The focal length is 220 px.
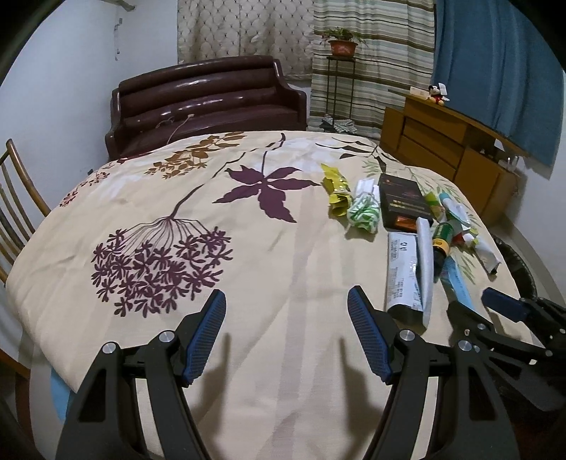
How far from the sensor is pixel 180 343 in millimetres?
70

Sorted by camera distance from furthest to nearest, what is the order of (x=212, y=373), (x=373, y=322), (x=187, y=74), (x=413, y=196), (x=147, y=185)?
(x=187, y=74)
(x=147, y=185)
(x=413, y=196)
(x=212, y=373)
(x=373, y=322)

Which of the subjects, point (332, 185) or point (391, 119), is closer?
point (332, 185)

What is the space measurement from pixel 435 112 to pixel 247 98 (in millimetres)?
1787

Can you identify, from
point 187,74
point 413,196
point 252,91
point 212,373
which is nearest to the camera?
point 212,373

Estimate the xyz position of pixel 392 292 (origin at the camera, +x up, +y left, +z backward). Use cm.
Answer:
(-3.9, -7.5, -13.6)

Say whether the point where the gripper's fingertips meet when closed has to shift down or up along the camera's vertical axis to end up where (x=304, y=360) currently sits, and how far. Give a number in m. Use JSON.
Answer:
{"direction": "down", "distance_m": 0.042}

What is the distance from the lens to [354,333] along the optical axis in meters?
0.133

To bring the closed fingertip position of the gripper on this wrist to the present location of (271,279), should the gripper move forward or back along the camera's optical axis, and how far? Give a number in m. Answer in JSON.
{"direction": "forward", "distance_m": 0.037}

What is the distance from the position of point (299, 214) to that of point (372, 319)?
0.509 feet

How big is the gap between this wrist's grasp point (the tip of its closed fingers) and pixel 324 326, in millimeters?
37

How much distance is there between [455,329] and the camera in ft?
0.409

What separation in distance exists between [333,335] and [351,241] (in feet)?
0.313

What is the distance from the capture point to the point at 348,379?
110 millimetres

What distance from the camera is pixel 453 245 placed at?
193mm

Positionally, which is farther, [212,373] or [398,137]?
[398,137]

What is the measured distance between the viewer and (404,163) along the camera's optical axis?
1677mm

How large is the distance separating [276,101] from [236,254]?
2389 mm

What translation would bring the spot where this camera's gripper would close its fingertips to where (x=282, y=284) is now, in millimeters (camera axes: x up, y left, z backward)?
(-1, 3, -34)

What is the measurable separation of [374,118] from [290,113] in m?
1.010

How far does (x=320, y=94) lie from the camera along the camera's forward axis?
2120 millimetres

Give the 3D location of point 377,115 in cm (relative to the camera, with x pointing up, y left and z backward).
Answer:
(138.5, -103.3, -201.7)

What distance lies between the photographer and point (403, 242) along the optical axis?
0.171 m

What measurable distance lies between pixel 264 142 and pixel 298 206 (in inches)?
10.47

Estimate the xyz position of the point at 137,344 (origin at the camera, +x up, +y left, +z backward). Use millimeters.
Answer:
(-78, 109, -117)

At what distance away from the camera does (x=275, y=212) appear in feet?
0.748

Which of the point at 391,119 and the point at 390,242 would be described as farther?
the point at 391,119
